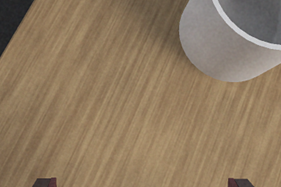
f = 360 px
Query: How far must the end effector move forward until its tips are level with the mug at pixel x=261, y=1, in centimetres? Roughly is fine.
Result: 15cm along the approach axis.
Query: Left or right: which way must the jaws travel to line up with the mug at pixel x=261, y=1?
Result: Right, that's it.
